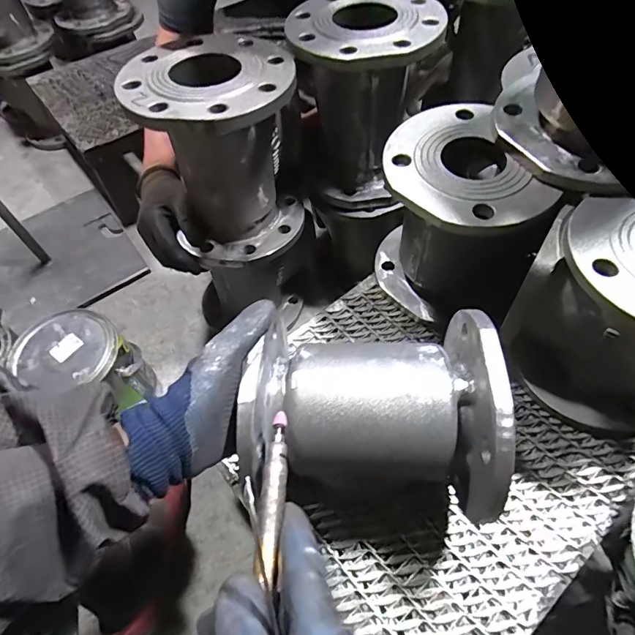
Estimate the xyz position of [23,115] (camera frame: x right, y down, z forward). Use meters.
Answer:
(-0.850, -0.585, 1.217)

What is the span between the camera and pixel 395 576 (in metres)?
0.405

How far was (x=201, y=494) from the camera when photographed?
64.6 cm

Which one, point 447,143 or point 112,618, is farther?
point 112,618

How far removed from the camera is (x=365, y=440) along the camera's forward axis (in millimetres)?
329

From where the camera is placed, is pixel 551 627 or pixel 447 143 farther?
pixel 551 627

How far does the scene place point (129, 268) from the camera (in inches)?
35.75

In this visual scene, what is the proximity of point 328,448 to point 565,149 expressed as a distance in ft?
1.164

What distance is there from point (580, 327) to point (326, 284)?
0.499 m

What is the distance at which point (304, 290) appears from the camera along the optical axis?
0.830 meters

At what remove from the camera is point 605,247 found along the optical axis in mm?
356

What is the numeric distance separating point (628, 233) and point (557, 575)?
1.041ft

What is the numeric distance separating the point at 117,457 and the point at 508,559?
1.217ft

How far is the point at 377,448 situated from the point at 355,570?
0.165m

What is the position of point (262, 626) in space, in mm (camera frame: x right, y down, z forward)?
(-26, 149, 202)

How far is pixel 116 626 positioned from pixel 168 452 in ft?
1.235

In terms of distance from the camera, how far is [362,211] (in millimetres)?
648

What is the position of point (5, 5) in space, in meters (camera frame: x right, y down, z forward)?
(-0.725, -0.725, 0.978)

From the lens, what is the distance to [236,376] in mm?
317

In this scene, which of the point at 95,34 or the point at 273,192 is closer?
the point at 273,192

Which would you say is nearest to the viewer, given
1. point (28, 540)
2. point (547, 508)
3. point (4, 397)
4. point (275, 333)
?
point (28, 540)

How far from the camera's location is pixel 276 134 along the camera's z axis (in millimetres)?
538

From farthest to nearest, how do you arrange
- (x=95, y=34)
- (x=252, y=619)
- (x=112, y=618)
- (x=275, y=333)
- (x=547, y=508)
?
(x=95, y=34), (x=112, y=618), (x=547, y=508), (x=275, y=333), (x=252, y=619)
